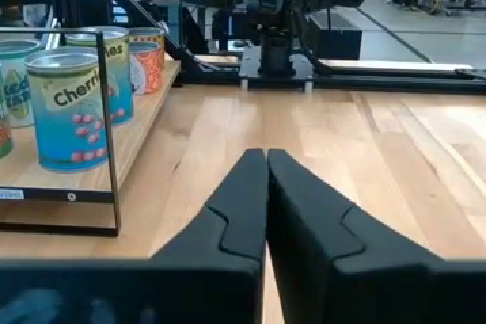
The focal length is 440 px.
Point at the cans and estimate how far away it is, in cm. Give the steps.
Pixel: (68, 110)
Endpoints: (32, 110), (102, 100)
Size in pixels = sqrt((102 - 32)^2 + (110 - 100)^2) = 71 px
Actual size ≈ 5.9 cm
Depth = focal length * actual size / size in pixels = 440 * 5.9 / 71 = 36.6 cm
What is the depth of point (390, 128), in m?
0.598
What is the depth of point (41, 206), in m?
0.419
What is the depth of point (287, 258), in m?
0.084
